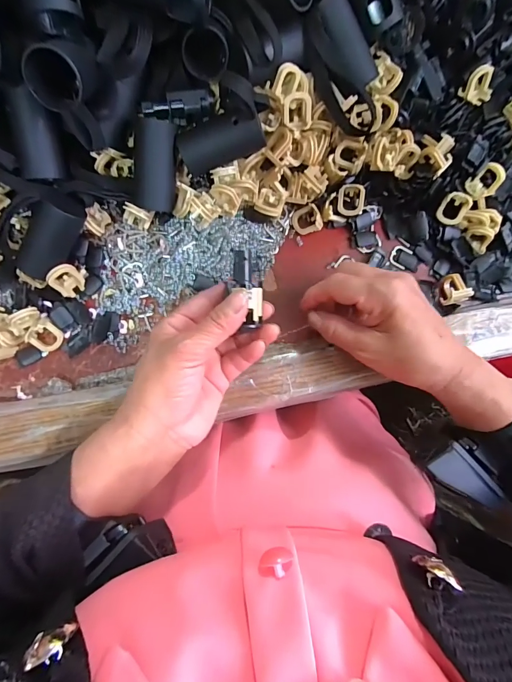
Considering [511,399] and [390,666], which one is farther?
[511,399]

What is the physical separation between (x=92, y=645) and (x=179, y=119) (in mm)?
316

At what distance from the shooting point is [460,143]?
29.1 cm

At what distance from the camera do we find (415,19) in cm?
28.4

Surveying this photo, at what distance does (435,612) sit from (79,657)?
0.136 meters

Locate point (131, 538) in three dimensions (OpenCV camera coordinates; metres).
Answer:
(-0.073, 0.115, 0.205)

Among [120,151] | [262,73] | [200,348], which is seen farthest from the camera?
[120,151]

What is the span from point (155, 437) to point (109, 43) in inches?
9.74

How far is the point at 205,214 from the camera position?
0.273 meters

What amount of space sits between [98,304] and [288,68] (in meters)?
0.227

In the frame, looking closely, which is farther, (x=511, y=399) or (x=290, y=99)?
(x=290, y=99)

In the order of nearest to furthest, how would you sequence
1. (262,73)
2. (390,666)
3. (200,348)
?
(390,666) → (200,348) → (262,73)

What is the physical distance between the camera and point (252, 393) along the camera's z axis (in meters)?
0.284

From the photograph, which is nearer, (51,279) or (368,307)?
(368,307)

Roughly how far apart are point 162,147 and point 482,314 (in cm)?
29.2

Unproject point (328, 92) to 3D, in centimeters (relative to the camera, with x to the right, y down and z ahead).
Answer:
(5.5, -18.9, 26.8)

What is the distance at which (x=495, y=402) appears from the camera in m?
0.223

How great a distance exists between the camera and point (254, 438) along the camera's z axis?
0.949ft

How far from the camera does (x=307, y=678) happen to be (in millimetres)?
125

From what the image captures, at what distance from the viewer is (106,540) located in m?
0.211

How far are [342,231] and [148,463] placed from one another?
0.245 meters

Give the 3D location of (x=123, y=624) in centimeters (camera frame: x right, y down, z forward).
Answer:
(-5.3, 11.4, 14.2)

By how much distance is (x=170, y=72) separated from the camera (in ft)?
0.848
